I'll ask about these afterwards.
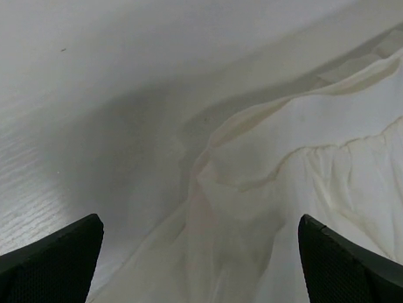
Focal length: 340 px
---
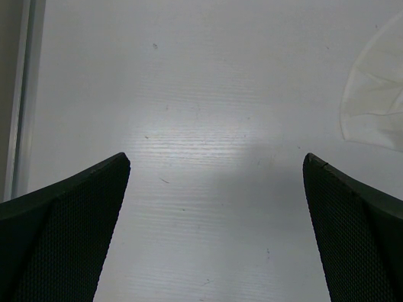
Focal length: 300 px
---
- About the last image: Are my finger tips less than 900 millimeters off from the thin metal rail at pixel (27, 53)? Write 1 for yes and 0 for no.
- 1
